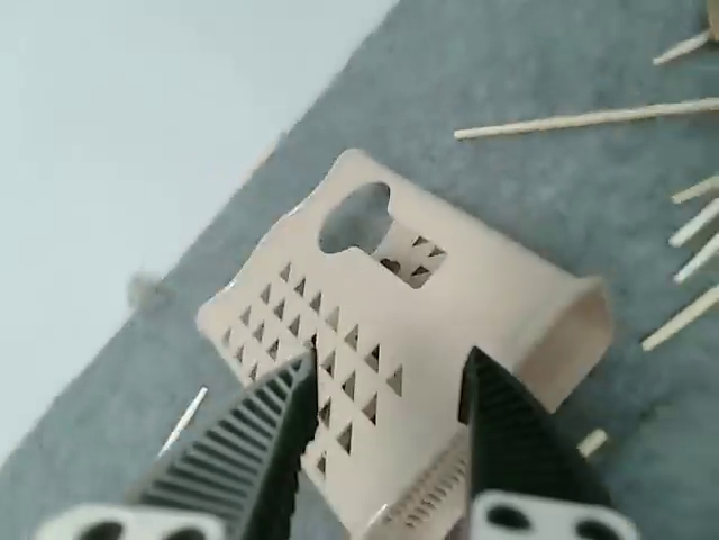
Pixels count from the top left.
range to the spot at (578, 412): 22.7cm
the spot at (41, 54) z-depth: 37.0cm
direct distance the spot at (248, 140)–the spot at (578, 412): 35.2cm
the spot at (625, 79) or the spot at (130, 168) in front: the spot at (625, 79)
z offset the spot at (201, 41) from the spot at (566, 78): 11.9cm
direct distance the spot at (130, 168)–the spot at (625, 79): 36.4cm
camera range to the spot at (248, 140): 46.2cm
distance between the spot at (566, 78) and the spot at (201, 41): 28.0cm
